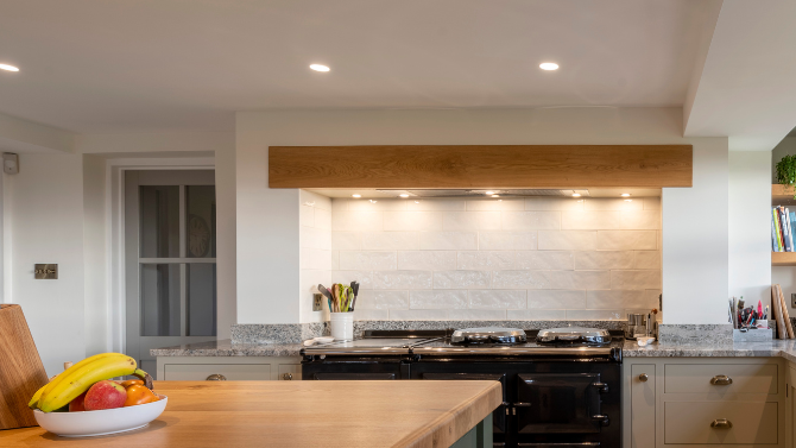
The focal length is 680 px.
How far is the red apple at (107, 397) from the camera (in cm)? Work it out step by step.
Opposite edges: (83, 399), (126, 395)
Actual size ≈ 7.3 cm
Size in the image = sqrt((126 - 83)^2 + (399 - 395)^2) = 43 px
Distance from the camera = focal length * actual size / size in the image = 680 * 7.3 / 43 = 115.4 cm
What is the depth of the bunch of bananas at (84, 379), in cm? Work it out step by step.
Opposite edges: (28, 404), (136, 363)
Actual size ≈ 19.8 cm
Size in the image = sqrt((136 - 28)^2 + (404 - 363)^2) = 116 px
Distance from the camera = focal length * actual size / size in the image = 680 * 19.8 / 116 = 116.1 cm
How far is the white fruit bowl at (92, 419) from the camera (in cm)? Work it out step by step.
Opposite edges: (37, 423), (165, 407)
Actual size ≈ 21.6 cm
Size in the image = sqrt((165 - 37)^2 + (423 - 407)^2) = 129 px
Distance from the camera = focal length * actual size / size in the image = 680 * 21.6 / 129 = 113.9 cm
